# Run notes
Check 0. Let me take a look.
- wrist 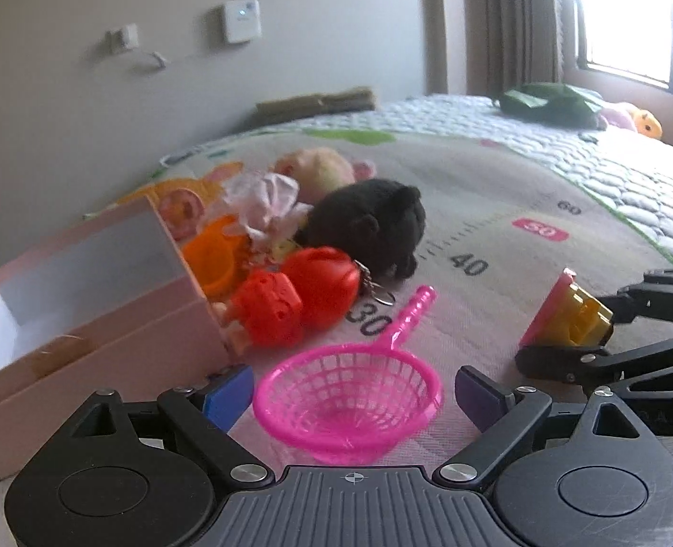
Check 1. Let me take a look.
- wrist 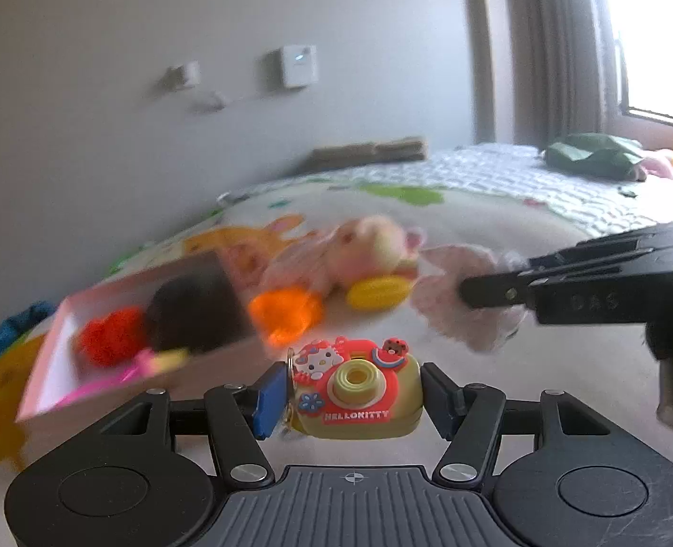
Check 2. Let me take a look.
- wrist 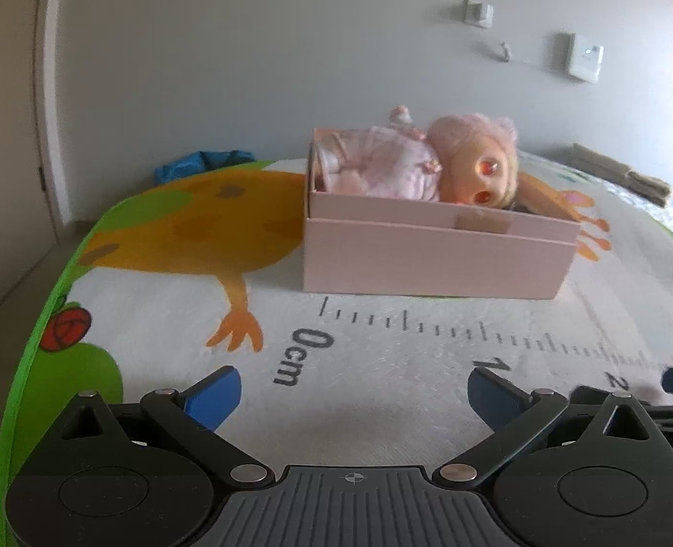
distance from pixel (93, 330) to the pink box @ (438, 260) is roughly 21.4 cm
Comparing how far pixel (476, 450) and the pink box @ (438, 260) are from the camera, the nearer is pixel (476, 450).
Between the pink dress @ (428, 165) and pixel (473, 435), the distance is 16.7 cm.
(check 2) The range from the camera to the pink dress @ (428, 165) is 22.4 cm.
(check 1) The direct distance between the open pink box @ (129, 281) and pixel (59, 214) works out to 93.2 cm.
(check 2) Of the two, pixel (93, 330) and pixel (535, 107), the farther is pixel (535, 107).
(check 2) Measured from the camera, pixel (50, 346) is 15.7 cm away.
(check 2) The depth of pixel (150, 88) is 100.3 cm.
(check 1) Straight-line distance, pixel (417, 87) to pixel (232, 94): 81.6 cm.
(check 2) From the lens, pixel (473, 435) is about 14.6 cm away.
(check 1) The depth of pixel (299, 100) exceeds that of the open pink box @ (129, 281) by 84.2 cm.
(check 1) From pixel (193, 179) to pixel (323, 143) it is 49.0 cm.
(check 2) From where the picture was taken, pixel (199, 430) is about 7.4 cm away.
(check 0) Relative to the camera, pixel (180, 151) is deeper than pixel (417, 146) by 52.1 cm.
